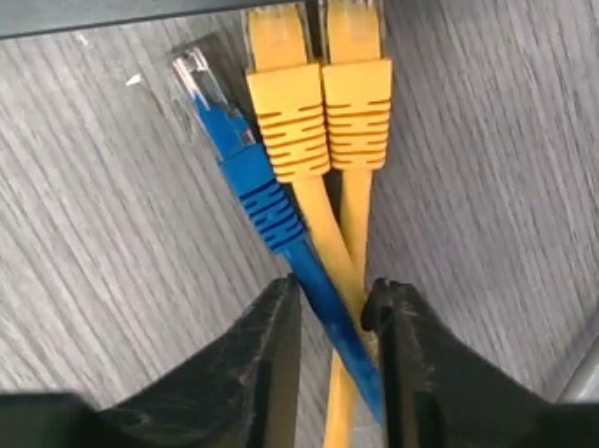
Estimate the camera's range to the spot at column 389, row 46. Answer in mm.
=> 138
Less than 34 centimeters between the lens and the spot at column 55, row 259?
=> Yes.
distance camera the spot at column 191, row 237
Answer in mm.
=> 152
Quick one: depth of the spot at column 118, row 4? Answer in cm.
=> 11.0
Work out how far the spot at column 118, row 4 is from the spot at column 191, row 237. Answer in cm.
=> 5.6
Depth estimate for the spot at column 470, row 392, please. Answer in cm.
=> 8.3
